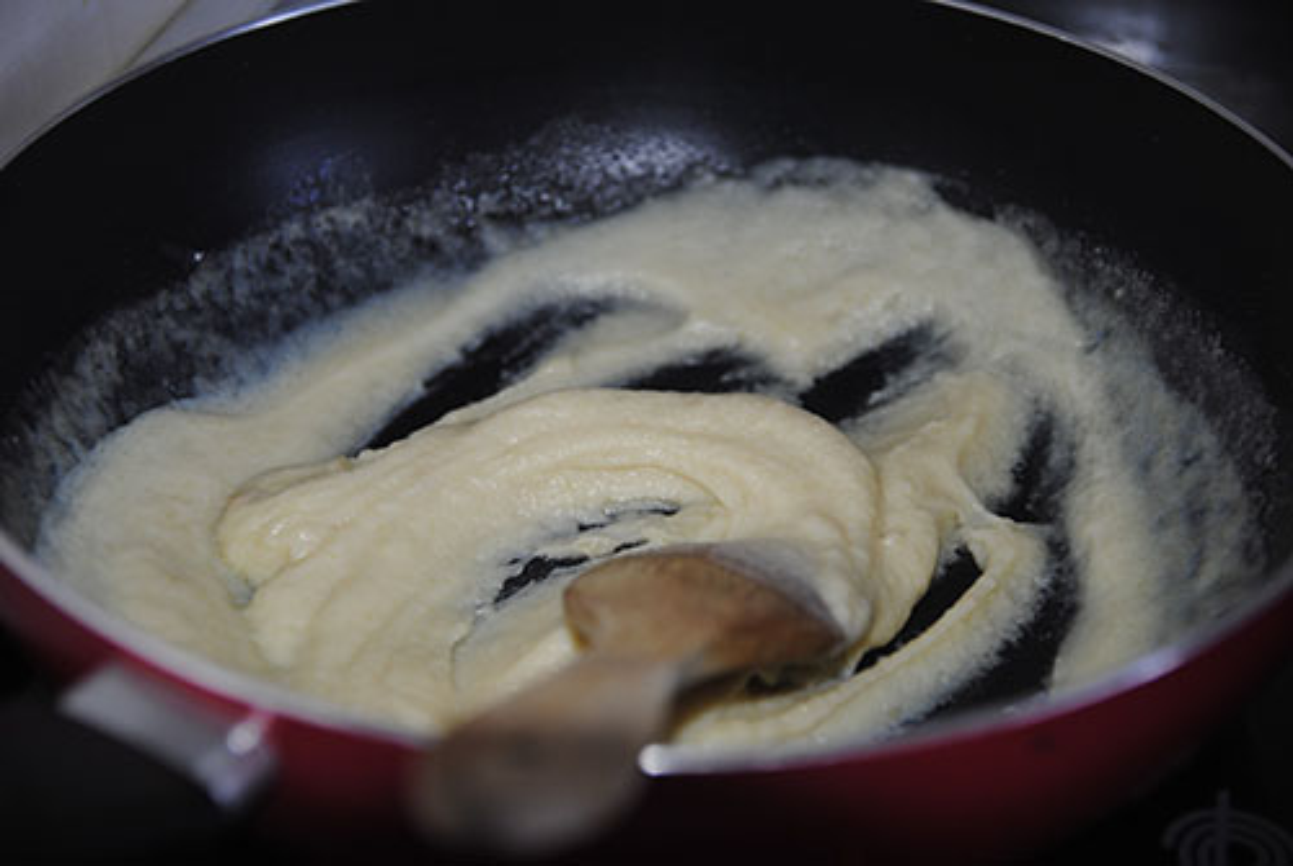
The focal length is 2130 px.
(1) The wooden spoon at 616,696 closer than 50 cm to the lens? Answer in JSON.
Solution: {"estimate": true}
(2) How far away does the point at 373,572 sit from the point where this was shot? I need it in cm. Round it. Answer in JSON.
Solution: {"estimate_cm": 46}
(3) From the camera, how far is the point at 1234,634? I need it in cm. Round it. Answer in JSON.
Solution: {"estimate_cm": 35}
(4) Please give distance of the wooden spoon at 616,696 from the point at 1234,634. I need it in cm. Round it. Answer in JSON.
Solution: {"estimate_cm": 10}
